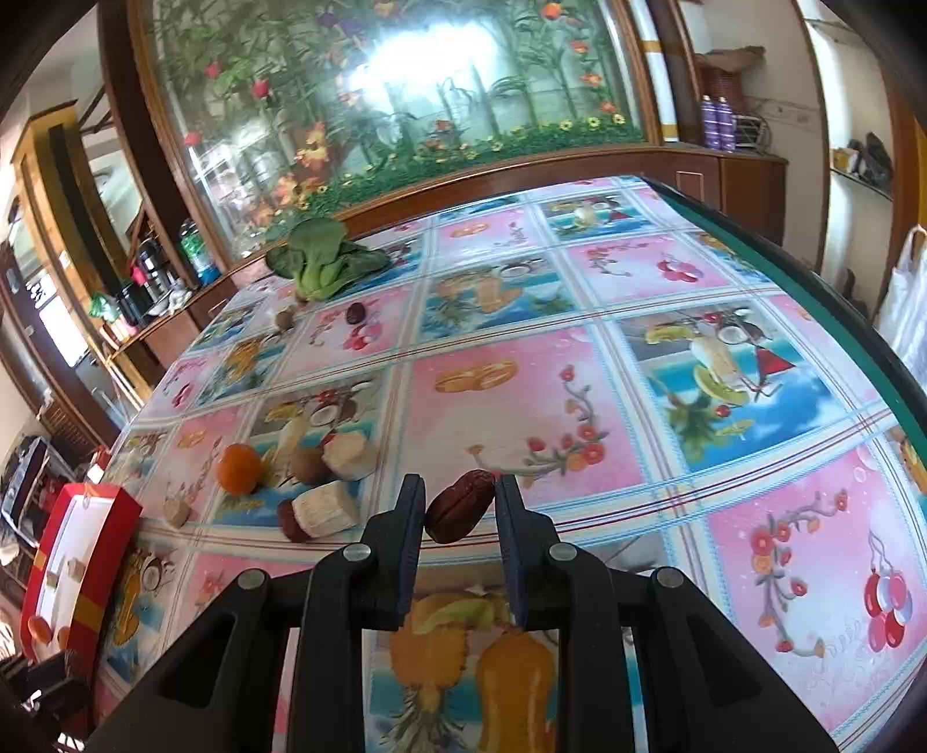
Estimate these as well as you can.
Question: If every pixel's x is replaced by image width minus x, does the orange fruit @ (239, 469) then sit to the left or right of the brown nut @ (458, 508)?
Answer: Right.

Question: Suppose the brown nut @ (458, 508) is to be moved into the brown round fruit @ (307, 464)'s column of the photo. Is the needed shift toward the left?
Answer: Yes.

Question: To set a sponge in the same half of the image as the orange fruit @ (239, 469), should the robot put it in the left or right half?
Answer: Left.

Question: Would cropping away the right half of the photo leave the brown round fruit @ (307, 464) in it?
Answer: Yes.

